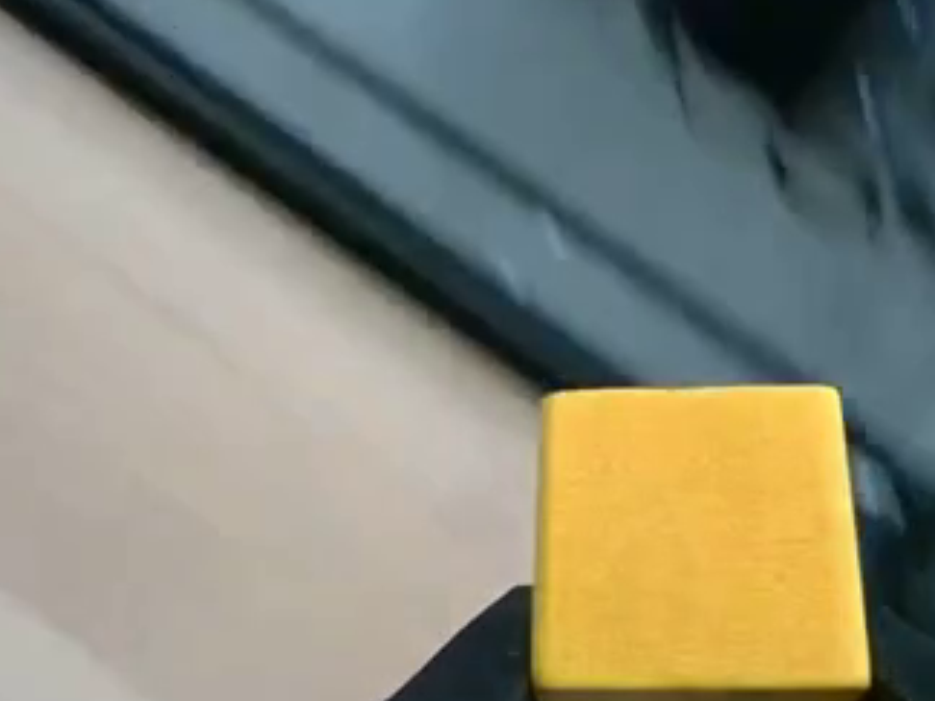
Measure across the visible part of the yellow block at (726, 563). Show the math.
Real size ≈ 3.0 cm
Edge pixels: (539, 567), (856, 561)
Size in pixels = sqrt((856 - 539)^2 + (567 - 561)^2) = 317 px
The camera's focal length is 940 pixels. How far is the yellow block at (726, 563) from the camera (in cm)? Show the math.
Distance from the camera = focal length * real size / size in pixels = 940 * 3.0 / 317 = 8.9 cm
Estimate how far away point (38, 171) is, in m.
0.302
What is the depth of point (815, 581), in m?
0.087
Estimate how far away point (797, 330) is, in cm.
184.9
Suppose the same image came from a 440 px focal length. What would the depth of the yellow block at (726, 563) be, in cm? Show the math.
Distance from the camera = focal length * real size / size in pixels = 440 * 3.0 / 317 = 4.2 cm
